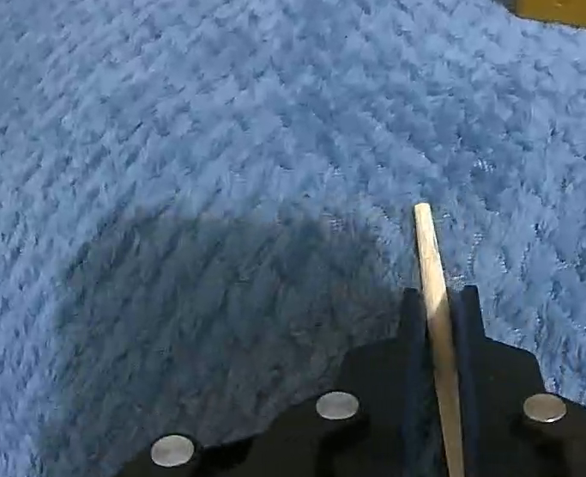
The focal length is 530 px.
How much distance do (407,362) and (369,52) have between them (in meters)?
0.131

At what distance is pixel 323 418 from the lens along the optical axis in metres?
0.073

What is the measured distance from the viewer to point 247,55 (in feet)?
0.638

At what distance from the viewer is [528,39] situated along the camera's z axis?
17.5 centimetres

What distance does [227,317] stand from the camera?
14.6 centimetres

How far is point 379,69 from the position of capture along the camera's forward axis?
0.178 m

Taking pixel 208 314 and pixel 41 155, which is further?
pixel 41 155

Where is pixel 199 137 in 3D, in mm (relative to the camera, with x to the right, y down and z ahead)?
(-33, -33, 178)

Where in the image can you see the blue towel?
(182, 108)

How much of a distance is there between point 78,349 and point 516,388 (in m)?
0.126

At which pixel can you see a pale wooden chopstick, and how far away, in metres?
(430,254), 0.138 metres

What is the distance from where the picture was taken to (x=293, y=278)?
0.147m

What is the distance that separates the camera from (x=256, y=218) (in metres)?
0.159

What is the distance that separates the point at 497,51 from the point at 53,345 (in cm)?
18.2

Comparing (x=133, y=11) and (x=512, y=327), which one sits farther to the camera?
(x=133, y=11)

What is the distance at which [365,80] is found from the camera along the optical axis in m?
0.176

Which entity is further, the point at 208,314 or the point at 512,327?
the point at 208,314

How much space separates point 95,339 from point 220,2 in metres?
0.148

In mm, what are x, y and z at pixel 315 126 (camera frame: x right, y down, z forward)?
(7, -36, 170)
